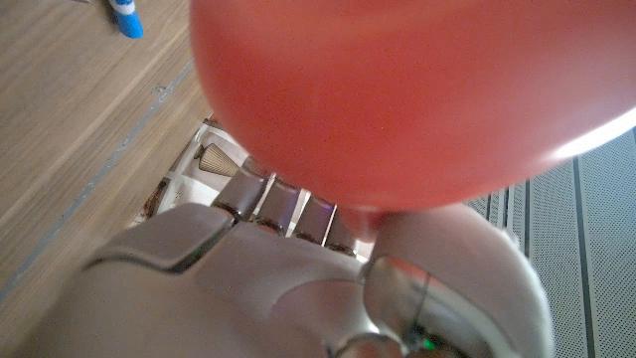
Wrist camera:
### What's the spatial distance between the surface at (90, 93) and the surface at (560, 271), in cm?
~172.0 centimetres.

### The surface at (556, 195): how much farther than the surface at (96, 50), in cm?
~100.8 centimetres.

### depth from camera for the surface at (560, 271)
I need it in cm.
~109.1 centimetres.

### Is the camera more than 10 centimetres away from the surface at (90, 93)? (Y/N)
Y.

